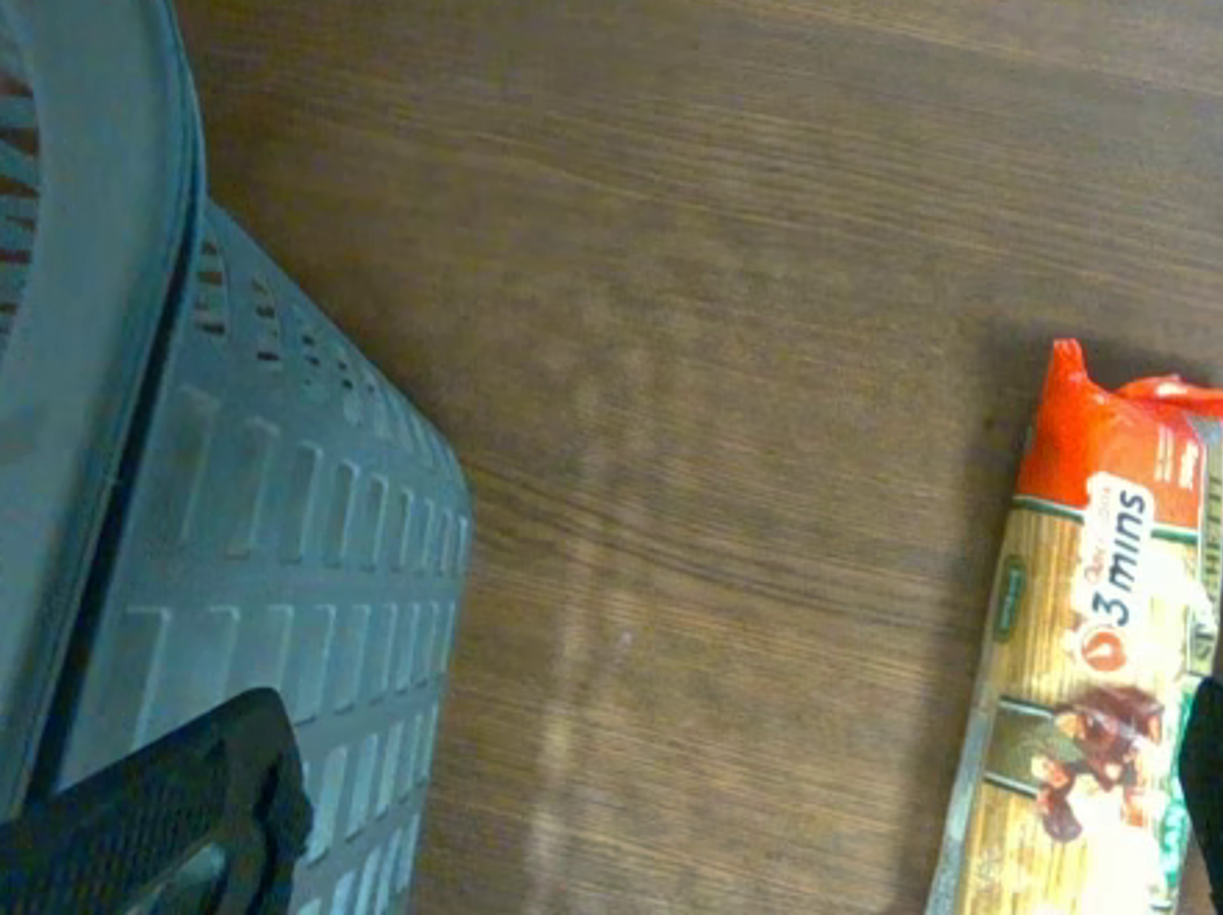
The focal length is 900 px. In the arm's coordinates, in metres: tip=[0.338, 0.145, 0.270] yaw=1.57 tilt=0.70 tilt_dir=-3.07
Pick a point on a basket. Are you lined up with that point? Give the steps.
Basket: pixel (167, 503)
Going straight down, the gripper lands at: (781, 665)
Gap right in the picture ≈ -0.098 m
Gap up in the picture ≈ 0.030 m
Picture right, in the arm's axes = (cos(yaw), sin(yaw)) = (cos(1.57), sin(1.57)) = (0.001, 1.000)
Picture up, in the arm's axes = (-sin(yaw), cos(yaw)) = (-1.000, 0.001)
Move = gap right × picture right + gap up × picture up = -0.098 × (0.001, 1.000) + 0.030 × (-1.000, 0.001) = (-0.030, -0.098) m
Goal = tip + move = (0.338, 0.145) + (-0.030, -0.098) = (0.308, 0.047) m
Distance to move = √((-0.030)² + (-0.098)²) = 0.102 m
Lined up (within 0.02 m)? 0.102 ≥ 0.02, so no
